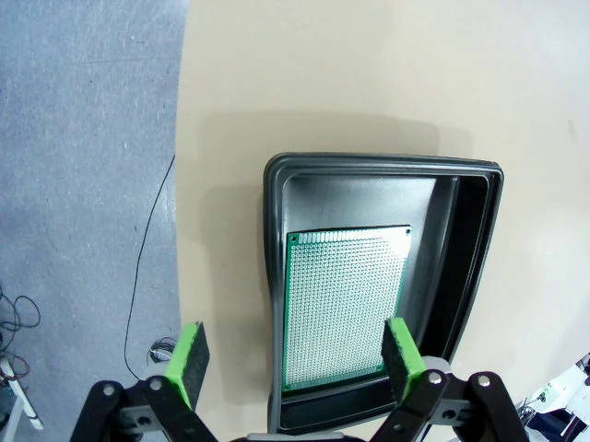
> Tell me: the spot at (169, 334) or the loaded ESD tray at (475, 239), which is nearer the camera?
The loaded ESD tray at (475, 239).
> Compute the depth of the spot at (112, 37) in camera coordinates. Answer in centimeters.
Approx. 76.7cm.
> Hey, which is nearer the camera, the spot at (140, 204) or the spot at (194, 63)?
The spot at (194, 63).
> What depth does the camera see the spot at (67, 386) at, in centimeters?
Approx. 111.5cm.
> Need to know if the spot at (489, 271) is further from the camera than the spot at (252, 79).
Yes.
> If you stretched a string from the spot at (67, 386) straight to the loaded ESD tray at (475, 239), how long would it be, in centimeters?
Approx. 162.8cm.
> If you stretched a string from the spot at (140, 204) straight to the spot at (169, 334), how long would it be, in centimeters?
Approx. 51.9cm.
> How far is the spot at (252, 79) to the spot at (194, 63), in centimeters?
Approx. 2.8cm.
